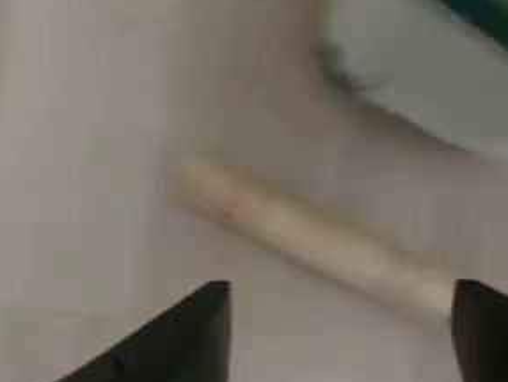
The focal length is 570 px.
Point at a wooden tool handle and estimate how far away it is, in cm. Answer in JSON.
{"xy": [325, 244], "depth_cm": 17.8}
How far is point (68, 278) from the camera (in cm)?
16.6
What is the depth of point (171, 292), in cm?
17.3
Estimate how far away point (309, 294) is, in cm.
18.2
